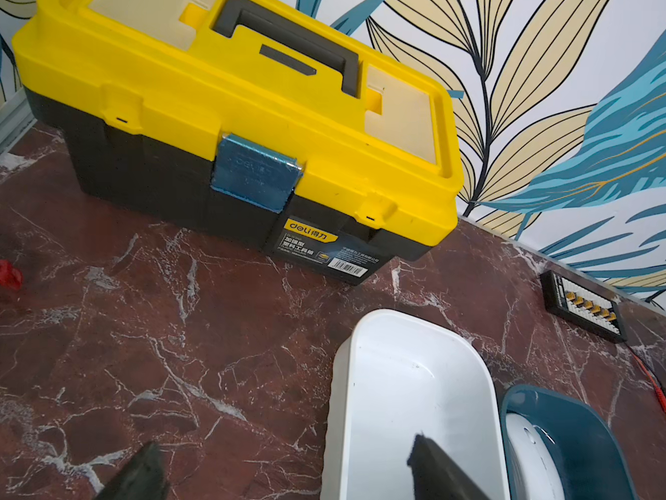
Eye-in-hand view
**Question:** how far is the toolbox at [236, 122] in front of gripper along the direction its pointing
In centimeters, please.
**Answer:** The along-axis distance from the fingertips to the toolbox at [236, 122] works out to 20.0 cm.

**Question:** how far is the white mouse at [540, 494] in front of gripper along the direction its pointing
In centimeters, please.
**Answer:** The along-axis distance from the fingertips to the white mouse at [540, 494] works out to 14.8 cm.

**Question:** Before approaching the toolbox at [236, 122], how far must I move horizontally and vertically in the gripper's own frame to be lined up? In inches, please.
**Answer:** The in-plane displacement from the gripper axis to the toolbox at [236, 122] amounts to 1.4 in to the left and 2.5 in up.

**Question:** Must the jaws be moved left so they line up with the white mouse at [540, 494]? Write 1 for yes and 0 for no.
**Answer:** 0

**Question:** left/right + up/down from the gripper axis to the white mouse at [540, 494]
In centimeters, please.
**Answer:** To center the white mouse at [540, 494] on the tool axis, the gripper moves 26.5 cm to the right and 27.2 cm down.

